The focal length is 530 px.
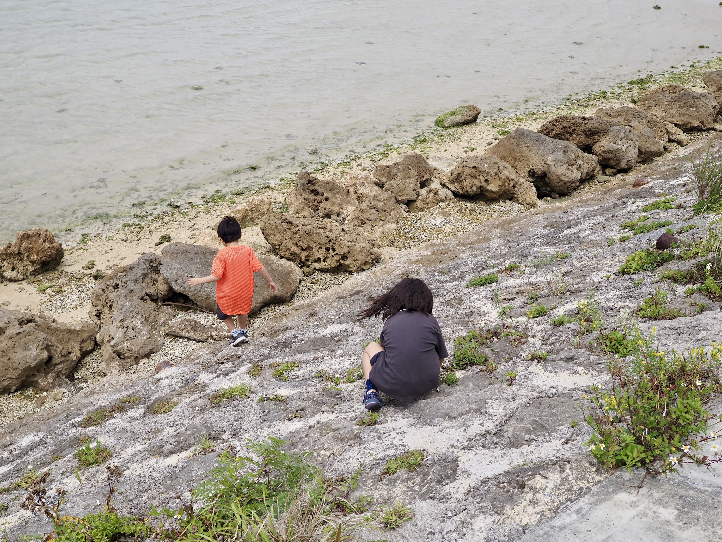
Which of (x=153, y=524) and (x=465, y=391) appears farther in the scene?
(x=465, y=391)

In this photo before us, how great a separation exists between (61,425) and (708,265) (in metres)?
6.40

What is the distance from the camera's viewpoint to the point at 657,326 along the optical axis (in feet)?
14.6

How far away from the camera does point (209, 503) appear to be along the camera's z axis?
316 centimetres

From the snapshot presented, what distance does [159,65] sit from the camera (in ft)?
68.5

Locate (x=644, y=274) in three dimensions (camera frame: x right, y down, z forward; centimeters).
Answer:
(295, 3, 560)

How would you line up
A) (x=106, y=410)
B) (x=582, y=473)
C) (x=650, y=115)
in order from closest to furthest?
1. (x=582, y=473)
2. (x=106, y=410)
3. (x=650, y=115)

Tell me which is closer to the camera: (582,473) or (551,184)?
(582,473)

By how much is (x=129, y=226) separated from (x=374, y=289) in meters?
6.70

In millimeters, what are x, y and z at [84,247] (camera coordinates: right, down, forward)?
(-5649, -483, 10830)

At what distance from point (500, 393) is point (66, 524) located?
3.11m

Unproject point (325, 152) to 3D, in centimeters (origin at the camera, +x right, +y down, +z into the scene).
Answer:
(-103, -342, 1542)

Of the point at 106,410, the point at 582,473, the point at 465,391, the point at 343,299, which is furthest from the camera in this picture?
the point at 343,299

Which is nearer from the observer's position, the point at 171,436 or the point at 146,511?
the point at 146,511

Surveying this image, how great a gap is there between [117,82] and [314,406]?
18950mm

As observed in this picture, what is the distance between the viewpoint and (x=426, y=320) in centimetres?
437

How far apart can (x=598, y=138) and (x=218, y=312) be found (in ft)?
31.7

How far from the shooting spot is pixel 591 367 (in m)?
4.15

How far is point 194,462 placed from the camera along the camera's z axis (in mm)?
4056

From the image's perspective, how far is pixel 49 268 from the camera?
978 centimetres

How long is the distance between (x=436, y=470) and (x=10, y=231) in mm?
12095

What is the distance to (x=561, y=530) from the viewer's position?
275cm

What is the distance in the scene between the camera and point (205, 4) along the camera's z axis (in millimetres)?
27424
